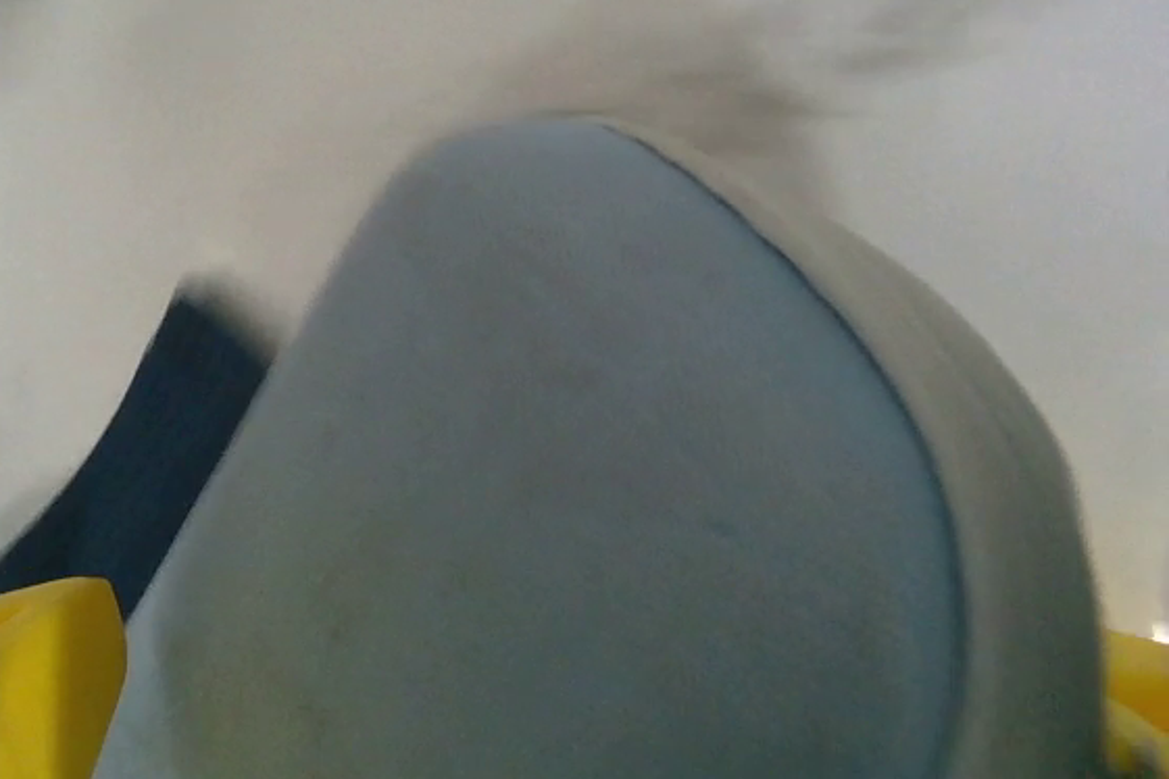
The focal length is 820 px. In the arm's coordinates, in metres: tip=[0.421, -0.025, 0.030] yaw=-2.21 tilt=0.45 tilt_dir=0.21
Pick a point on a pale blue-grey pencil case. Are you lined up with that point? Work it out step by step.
Pale blue-grey pencil case: pixel (628, 492)
Spot straight below the gripper: (520, 608)
Gap right in the picture ≈ 0.012 m
Gap up in the picture ≈ 0.015 m
Picture right, in the arm's axes = (cos(yaw), sin(yaw)) = (cos(-2.21), sin(-2.21)) = (-0.597, -0.803)
Picture up, in the arm's axes = (-sin(yaw), cos(yaw)) = (0.803, -0.597)
Move = gap right × picture right + gap up × picture up = 0.012 × (-0.597, -0.803) + 0.015 × (0.803, -0.597) = (0.005, -0.019) m
New position = tip + move = (0.421, -0.025) + (0.005, -0.019) = (0.426, -0.044) m
Distance to move = √(0.005² + (-0.019)²) = 0.01965 m
Lined up (within 0.02 m)? 0.01965 < 0.02, so yes
